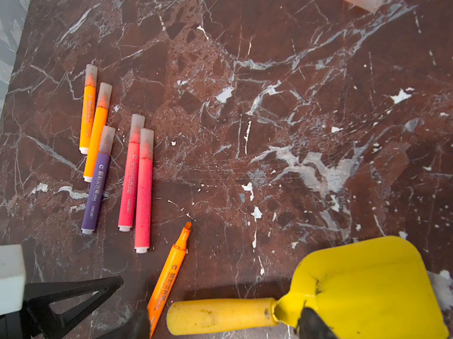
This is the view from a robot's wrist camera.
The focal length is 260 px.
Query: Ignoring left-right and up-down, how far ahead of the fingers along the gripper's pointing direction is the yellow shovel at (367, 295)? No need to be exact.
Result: The yellow shovel at (367, 295): 5 centimetres.
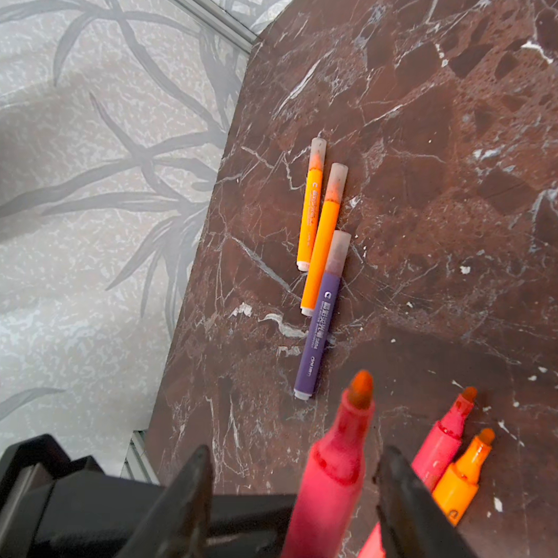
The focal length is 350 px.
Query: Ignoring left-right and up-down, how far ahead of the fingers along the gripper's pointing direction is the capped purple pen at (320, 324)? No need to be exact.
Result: The capped purple pen at (320, 324): 18 centimetres.
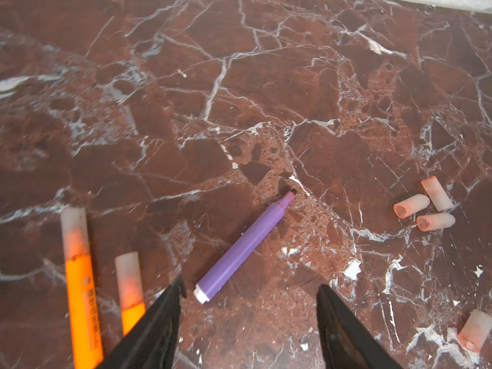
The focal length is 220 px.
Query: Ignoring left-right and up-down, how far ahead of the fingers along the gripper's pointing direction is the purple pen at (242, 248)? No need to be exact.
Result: The purple pen at (242, 248): 8 centimetres.
